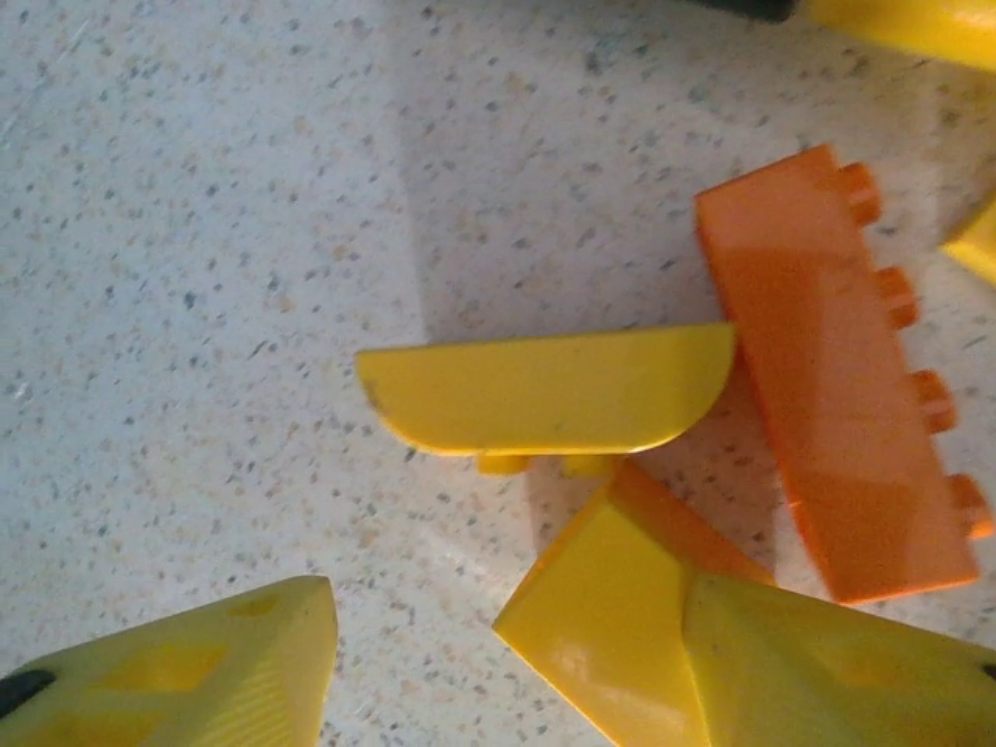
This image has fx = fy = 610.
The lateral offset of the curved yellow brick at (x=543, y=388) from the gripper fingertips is 0.5 cm right.
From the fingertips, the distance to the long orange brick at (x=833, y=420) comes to 5.4 cm.
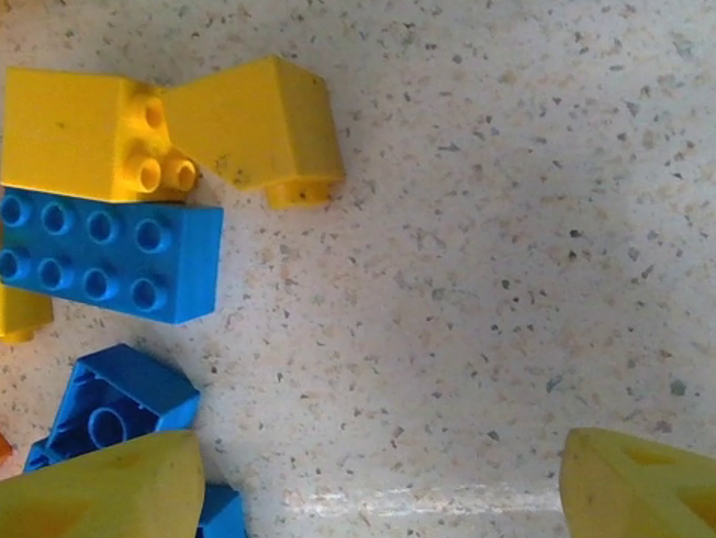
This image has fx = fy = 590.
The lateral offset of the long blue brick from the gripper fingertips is 7.6 cm left.
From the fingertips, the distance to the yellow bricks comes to 11.4 cm.
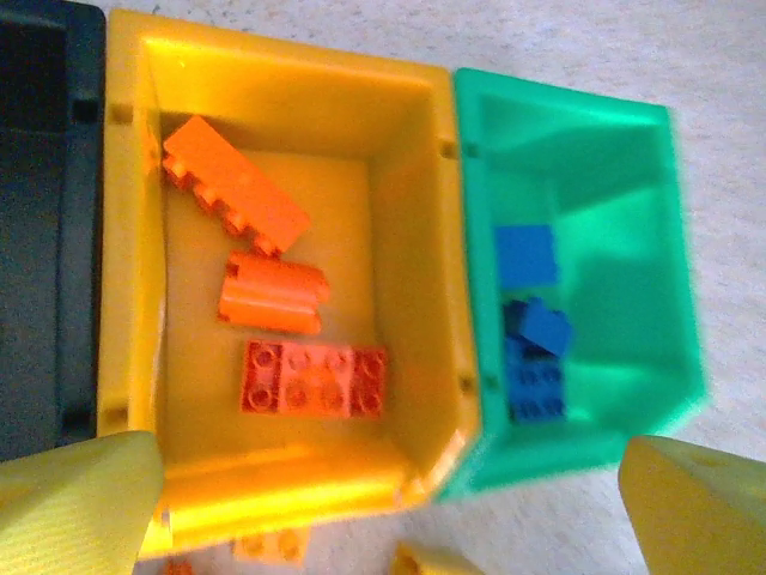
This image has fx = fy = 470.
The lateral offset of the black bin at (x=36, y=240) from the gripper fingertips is 14.8 cm left.
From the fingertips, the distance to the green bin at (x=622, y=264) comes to 19.9 cm.
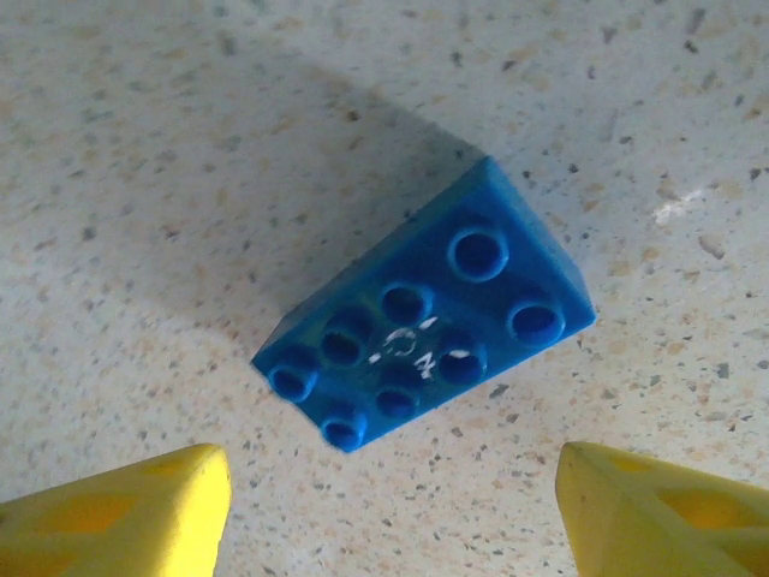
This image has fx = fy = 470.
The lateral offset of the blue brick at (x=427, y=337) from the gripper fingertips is 0.6 cm right.
